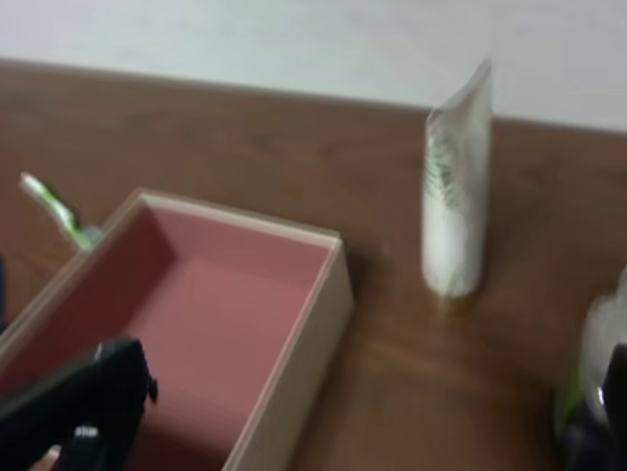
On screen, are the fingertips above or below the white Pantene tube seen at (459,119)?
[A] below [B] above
[A]
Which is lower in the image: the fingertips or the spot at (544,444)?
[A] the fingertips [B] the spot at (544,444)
[B]
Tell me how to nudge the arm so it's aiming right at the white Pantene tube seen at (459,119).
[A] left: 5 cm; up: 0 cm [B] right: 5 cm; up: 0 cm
[B]
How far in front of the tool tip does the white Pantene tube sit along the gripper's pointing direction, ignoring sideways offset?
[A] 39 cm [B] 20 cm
[B]
